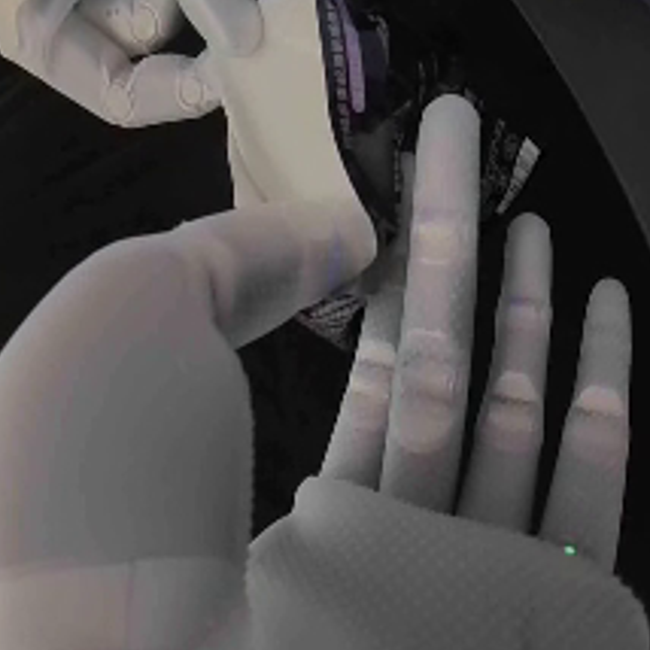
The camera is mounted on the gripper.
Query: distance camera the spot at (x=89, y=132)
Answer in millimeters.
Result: The camera is 769 mm from the spot at (x=89, y=132).
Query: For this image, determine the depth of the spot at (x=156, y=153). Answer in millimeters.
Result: About 723 mm from the camera.
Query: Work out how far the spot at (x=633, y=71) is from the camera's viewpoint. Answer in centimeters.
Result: About 20 cm.
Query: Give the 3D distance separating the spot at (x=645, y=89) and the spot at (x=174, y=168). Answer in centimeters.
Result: My estimate is 71 cm.
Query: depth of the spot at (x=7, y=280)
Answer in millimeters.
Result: It's 711 mm away.
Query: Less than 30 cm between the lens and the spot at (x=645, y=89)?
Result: yes
